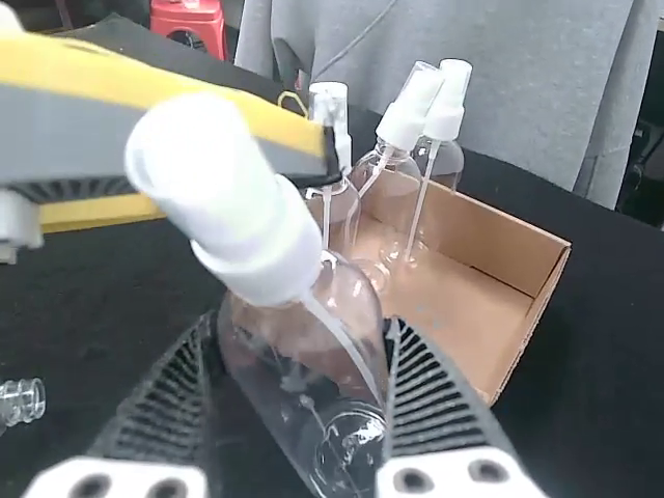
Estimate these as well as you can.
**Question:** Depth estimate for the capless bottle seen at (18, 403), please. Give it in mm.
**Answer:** I'd say 237 millimeters.

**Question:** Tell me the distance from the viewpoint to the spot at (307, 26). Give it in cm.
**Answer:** The spot at (307, 26) sits about 62.8 centimeters away.

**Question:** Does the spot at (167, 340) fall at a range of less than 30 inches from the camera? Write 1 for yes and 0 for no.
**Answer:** 1

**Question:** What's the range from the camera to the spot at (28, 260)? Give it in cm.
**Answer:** I'd estimate 31.3 centimeters.

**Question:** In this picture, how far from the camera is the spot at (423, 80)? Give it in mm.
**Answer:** Depth: 240 millimeters.

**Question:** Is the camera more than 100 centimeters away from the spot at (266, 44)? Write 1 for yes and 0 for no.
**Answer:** 0

